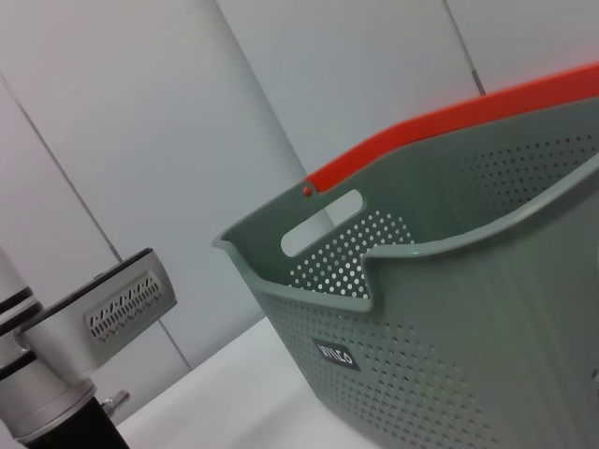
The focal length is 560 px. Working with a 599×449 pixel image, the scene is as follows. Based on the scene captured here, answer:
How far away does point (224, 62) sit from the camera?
82.1cm

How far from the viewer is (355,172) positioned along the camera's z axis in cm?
62.0

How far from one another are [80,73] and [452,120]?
48.9 centimetres

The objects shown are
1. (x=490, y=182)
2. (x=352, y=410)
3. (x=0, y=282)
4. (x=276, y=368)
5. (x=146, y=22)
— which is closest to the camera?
(x=0, y=282)

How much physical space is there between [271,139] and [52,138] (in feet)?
0.990

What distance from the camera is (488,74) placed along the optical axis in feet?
1.690

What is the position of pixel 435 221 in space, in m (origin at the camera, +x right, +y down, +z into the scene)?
(0.145, -0.006, 0.630)

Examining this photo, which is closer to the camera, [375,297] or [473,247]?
[473,247]

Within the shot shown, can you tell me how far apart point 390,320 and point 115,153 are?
0.579 metres

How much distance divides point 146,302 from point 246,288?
18.85 inches

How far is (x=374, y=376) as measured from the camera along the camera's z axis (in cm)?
37.4

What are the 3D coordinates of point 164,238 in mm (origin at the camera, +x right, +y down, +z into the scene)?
(-203, 16, 816)

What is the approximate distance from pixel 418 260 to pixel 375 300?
0.051 metres

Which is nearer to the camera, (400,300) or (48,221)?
(400,300)

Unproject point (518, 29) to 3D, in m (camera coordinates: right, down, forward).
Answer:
(0.175, -0.162, 0.469)

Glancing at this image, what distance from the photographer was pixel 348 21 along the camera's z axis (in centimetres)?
62.2

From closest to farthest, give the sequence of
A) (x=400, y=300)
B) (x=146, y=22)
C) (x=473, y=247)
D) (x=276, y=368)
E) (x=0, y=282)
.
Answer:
(x=473, y=247) → (x=400, y=300) → (x=0, y=282) → (x=276, y=368) → (x=146, y=22)

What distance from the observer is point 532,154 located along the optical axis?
50.1cm

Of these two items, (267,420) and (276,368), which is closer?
(267,420)

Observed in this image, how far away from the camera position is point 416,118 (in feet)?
1.958

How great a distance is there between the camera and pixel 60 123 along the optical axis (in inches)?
29.49

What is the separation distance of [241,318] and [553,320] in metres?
0.649

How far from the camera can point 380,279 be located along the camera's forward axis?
11.50 inches
